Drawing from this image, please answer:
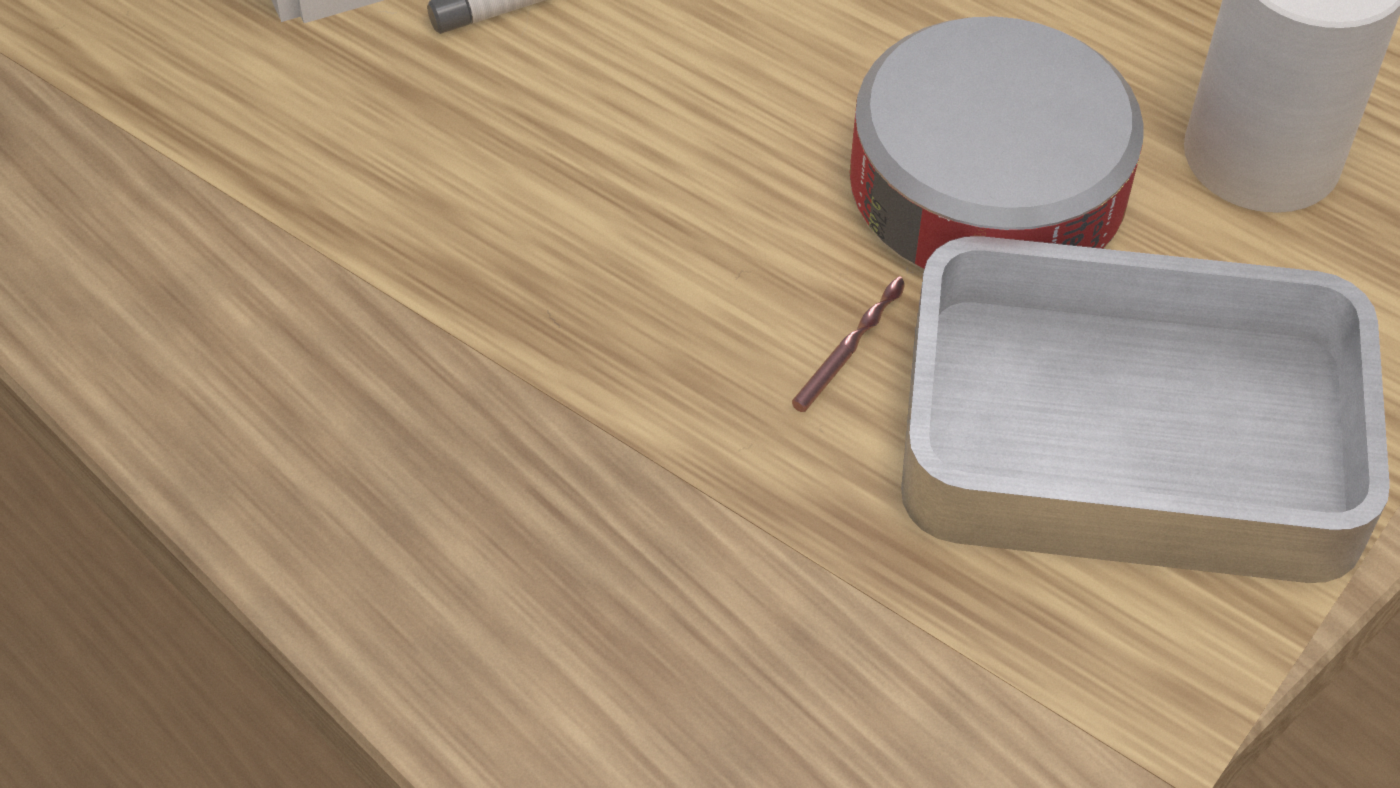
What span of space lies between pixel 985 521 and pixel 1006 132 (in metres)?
0.123

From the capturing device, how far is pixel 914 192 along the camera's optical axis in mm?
624

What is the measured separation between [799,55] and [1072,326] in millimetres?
136

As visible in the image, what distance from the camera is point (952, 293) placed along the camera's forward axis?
2.077 ft

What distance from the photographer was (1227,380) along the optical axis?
2.043 feet

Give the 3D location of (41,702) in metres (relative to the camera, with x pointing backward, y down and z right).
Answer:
(-1.595, 0.226, -0.482)

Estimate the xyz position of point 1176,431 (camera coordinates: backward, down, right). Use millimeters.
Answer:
(-612, 11, 134)

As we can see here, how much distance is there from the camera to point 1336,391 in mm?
621

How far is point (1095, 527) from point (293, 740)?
43.28 inches

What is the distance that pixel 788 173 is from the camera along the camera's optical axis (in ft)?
2.204

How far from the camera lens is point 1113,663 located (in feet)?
1.875

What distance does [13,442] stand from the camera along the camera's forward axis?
1732mm

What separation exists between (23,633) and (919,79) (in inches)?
45.99

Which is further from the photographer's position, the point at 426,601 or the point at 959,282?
the point at 959,282

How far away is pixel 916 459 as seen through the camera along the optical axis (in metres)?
0.577

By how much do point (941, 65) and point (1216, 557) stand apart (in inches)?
6.73

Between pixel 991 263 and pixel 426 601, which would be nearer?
pixel 426 601

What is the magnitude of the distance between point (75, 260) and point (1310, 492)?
1.194ft

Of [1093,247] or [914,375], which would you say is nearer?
[914,375]

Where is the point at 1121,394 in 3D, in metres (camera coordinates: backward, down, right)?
(-0.619, 0.000, 0.120)

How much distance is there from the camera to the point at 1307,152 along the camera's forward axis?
64.2cm
